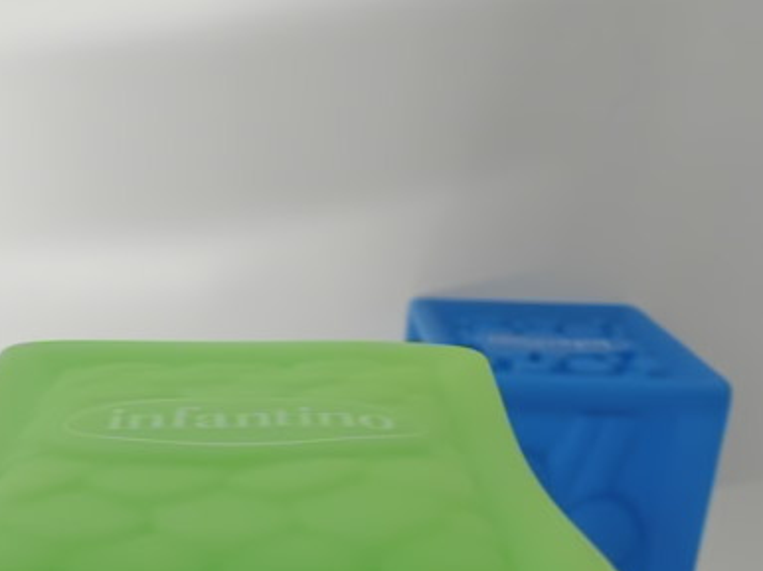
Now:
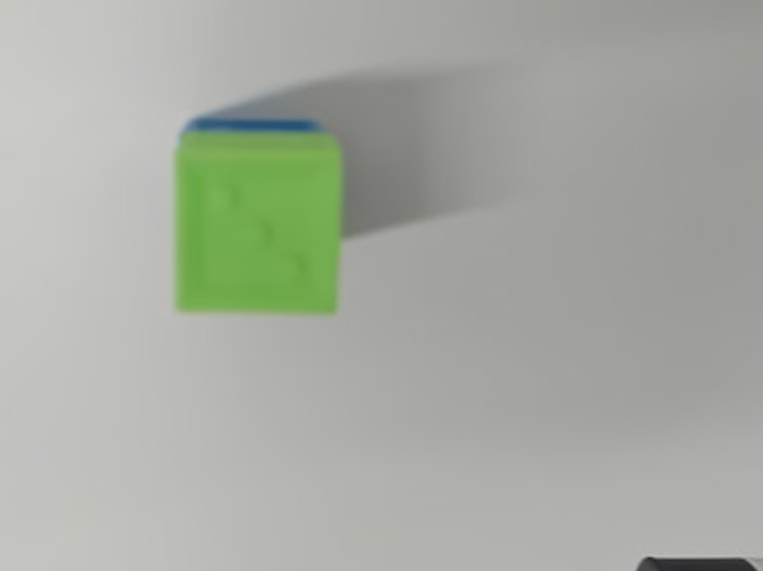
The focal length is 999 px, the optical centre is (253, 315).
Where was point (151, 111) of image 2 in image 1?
[348, 285]
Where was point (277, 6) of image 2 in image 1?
[589, 114]
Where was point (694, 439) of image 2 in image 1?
out of view
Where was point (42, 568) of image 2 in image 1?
out of view
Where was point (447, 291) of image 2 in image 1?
out of view
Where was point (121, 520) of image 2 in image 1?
out of view
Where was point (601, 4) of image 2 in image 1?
out of view
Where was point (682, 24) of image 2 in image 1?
out of view
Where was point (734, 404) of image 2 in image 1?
out of view
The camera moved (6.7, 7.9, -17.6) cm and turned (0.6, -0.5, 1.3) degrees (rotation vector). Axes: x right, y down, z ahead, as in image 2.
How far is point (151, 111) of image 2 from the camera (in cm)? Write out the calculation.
Match in image 1: (348, 285)
Lens distortion: small
With the camera's turn undone = (348, 285) rotated by (-0.6, 0.5, -1.3) degrees = (356, 293)
Parallax in x = 356 - 151 = 205 px
Pixels from centre = 356 - 253 = 103 px
Depth = (focal length * move right - pixels from centre * move ahead) / parallax = (999 * 6.7 - 103 * (-17.6)) / 205 = (6693.3 - (-1812.8)) / 205 = 8506.1 / 205 = 41.5 cm
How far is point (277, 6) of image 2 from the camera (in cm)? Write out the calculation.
Match in image 1: (589, 114)
Lens distortion: small
With the camera's turn undone = (589, 114) rotated by (-0.6, 0.5, -1.3) degrees = (593, 117)
Parallax in x = 593 - 277 = 316 px
Pixels from centre = 593 - 253 = 340 px
Depth = (focal length * move right - pixels from centre * move ahead) / parallax = (999 * 6.7 - 340 * (-17.6)) / 316 = (6693.3 - (-5984)) / 316 = 12677.3 / 316 = 40.1 cm
